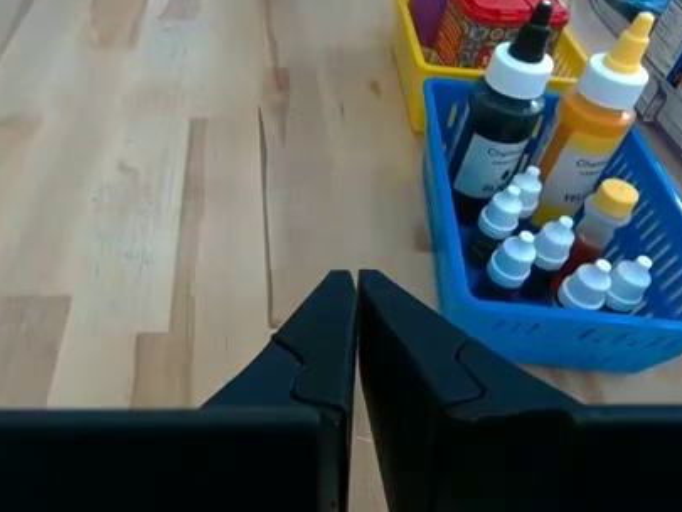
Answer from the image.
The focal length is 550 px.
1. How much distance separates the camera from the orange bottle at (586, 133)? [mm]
257
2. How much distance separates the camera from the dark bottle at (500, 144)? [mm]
260
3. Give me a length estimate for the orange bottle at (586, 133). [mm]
110
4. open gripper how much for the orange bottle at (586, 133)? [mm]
34
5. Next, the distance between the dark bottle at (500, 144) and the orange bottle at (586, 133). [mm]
40
